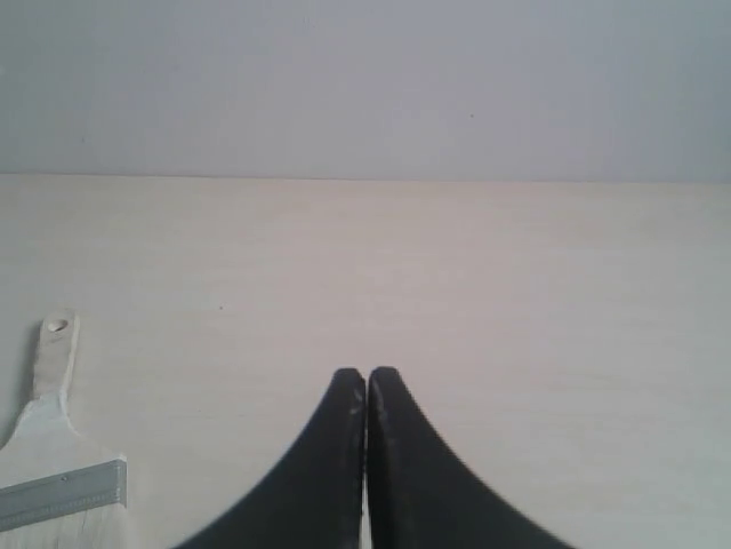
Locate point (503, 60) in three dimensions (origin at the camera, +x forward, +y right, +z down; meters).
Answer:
(0.610, 0.150, -0.207)

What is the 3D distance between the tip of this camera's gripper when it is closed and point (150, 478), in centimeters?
25.8

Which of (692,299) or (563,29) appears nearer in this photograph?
(692,299)

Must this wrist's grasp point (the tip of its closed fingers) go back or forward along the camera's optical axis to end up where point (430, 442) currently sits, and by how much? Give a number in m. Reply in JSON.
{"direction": "back", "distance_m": 0.033}

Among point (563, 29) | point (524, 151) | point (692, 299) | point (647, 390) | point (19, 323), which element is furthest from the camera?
point (524, 151)

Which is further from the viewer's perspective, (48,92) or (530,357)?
(48,92)

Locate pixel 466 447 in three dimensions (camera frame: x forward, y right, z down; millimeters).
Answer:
(349, 64, 120)

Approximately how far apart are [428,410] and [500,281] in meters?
0.17

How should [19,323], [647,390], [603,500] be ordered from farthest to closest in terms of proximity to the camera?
[19,323]
[647,390]
[603,500]

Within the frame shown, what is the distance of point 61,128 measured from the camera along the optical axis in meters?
0.67

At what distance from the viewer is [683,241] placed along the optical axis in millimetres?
575

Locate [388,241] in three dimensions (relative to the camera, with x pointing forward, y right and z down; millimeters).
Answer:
(563, 26, -11)

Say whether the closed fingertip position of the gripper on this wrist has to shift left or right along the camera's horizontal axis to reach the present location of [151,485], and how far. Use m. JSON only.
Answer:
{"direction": "left", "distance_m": 0.122}

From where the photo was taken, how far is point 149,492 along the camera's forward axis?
0.32 m

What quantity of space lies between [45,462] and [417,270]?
0.32m

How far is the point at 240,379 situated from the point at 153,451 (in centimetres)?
7.3

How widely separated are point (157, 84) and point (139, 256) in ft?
0.73

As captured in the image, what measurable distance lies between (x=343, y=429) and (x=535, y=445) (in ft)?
0.98

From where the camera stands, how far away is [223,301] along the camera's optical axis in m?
0.47

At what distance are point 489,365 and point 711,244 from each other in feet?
1.04

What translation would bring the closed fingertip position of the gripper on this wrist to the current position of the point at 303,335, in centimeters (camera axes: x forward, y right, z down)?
(31.6, -4.8, 3.1)

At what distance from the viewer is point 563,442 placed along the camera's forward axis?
355mm

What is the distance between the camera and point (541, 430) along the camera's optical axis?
1.186ft

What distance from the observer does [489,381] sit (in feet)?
1.31

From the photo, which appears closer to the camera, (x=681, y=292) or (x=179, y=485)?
(x=179, y=485)

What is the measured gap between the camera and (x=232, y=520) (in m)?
0.07

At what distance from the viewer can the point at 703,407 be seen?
0.38m
